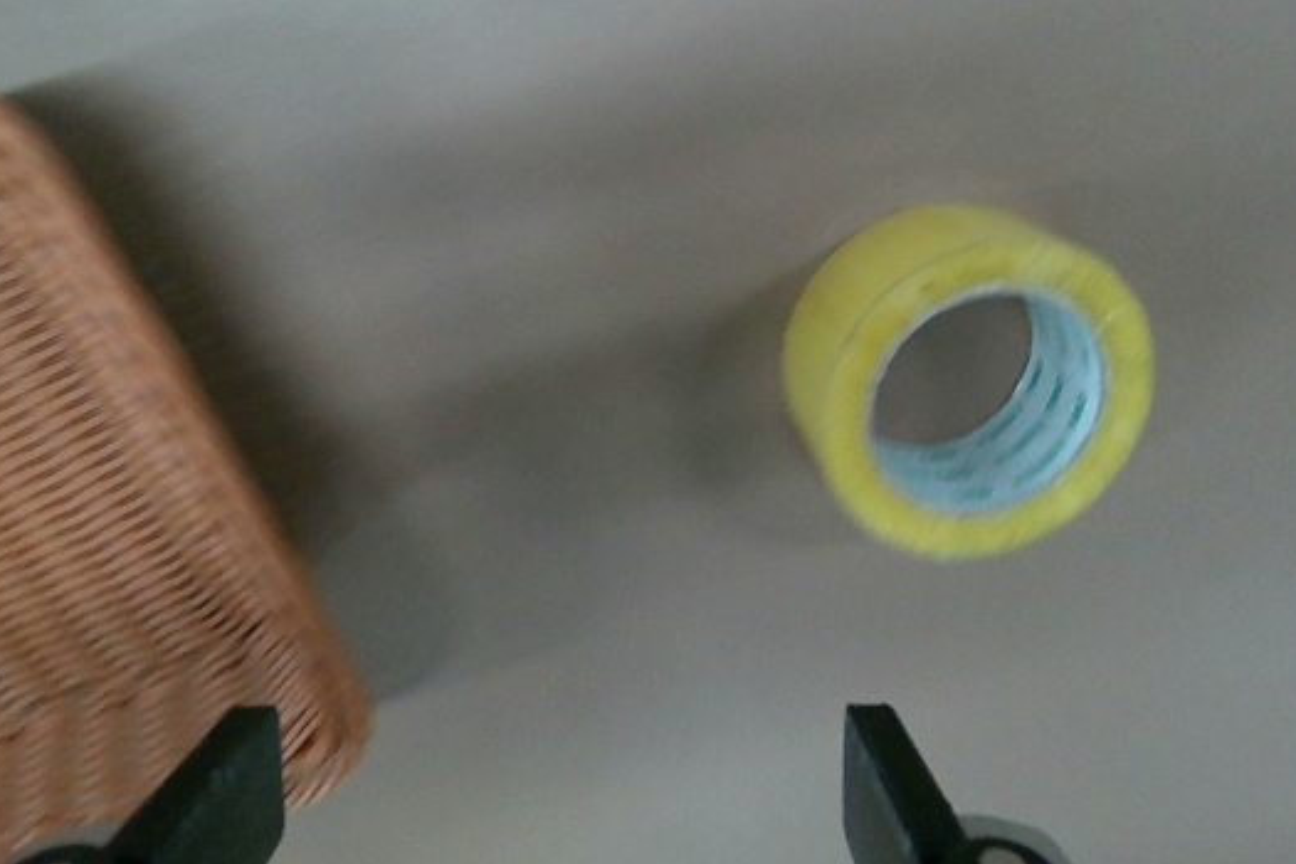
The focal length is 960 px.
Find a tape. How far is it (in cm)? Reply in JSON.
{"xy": [976, 494], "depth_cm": 33.7}
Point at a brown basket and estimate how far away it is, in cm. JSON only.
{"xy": [65, 576], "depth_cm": 33.9}
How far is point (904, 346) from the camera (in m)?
0.345
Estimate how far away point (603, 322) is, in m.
0.328
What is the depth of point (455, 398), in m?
0.332
